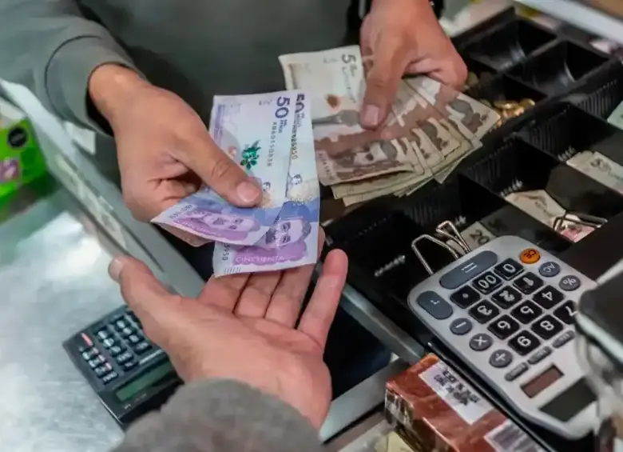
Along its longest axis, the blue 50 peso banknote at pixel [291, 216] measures 14.4 cm.
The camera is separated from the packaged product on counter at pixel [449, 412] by 77.6 cm.
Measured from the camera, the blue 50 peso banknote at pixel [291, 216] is 96.2 cm away.
